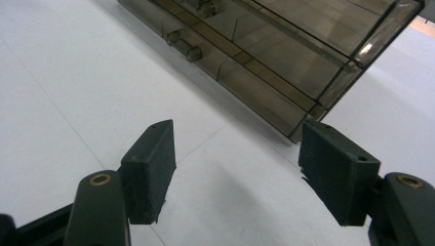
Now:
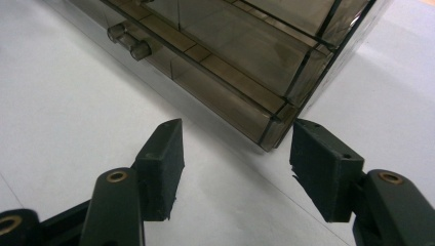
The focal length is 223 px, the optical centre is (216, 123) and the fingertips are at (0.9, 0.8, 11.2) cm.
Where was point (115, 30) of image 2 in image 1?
[173, 36]
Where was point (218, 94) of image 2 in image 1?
[257, 94]
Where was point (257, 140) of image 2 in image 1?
[288, 133]
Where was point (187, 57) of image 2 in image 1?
[235, 63]
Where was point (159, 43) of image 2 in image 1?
[210, 49]
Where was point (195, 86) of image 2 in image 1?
[237, 86]
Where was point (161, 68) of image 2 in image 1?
[207, 70]
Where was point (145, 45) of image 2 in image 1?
[198, 50]
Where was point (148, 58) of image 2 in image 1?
[198, 61]
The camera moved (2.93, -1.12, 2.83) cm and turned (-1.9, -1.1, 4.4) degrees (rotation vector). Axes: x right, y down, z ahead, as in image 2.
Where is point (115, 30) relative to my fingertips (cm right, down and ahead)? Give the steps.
Match in image 1: (173, 36)
Lens distortion: small
Corrected for the turn = (173, 36) rotated by (1.9, 1.1, -4.4) degrees = (170, 31)
Shift in x = 170 − 115 = 55 px
Pixels from centre = 170 − 216 = -46 px
Depth = (focal length × move right − pixels from centre × move ahead) / shift = (223 × 2.93 − (-46) × 2.83) / 55 = (653.39 − (-130.18)) / 55 = 783.57 / 55 = 14.2 cm
Right of the camera = (x − centre x) × depth / focal length = (115 − 216) × 14.2 / 223 = -6.4 cm
Down from the camera = (y − centre y) × depth / focal length = (30 − 123) × 14.2 / 223 = -5.9 cm
Offset = (right, down, depth) − fingertips = (-6.4, -5.9, 14.2) − (0.9, 0.8, 11.2) = (-7.3, -6.7, 3.0) cm
Would the fingertips close on that exact spot? no
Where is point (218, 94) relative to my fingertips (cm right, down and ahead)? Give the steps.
Match in image 1: (257, 94)
Lens distortion: small
Corrected for the turn = (257, 94) rotated by (1.9, 1.1, -4.4) degrees = (259, 83)
Shift in x = 259 − 218 = 41 px
Pixels from centre = 259 − 216 = 43 px
Depth = (focal length × move right − pixels from centre × move ahead) / shift = (223 × 2.93 − 43 × 2.83) / 41 = (653.39 − 121.69) / 41 = 531.7 / 41 = 13.0 cm
Right of the camera = (x − centre x) × depth / focal length = (218 − 216) × 13.0 / 223 = 0.1 cm
Down from the camera = (y − centre y) × depth / focal length = (94 − 123) × 13.0 / 223 = -1.7 cm
Offset = (right, down, depth) − fingertips = (0.1, -1.7, 13.0) − (0.9, 0.8, 11.2) = (-0.8, -2.5, 1.8) cm
Would the fingertips close on that exact spot? no
